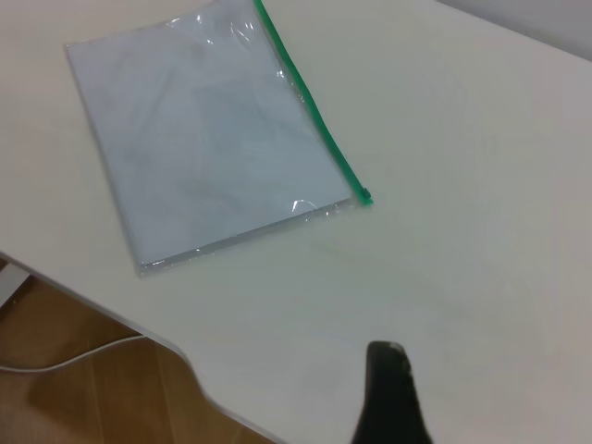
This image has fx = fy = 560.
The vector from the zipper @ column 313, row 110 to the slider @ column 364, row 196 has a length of 120 millimeters.
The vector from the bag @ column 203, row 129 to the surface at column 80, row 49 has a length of 180 millimeters.
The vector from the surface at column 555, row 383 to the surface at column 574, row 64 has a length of 409 millimeters.
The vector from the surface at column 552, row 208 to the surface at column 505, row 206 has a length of 49 millimeters.
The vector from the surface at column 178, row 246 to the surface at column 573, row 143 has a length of 438 millimeters.
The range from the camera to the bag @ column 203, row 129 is 590 millimeters.
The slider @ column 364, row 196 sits 563 millimeters from the camera.
